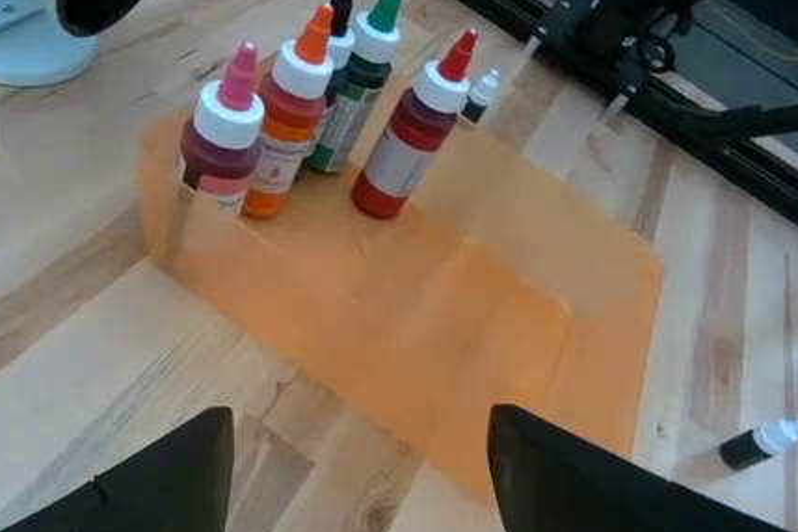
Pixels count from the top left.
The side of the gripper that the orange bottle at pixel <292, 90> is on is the left.
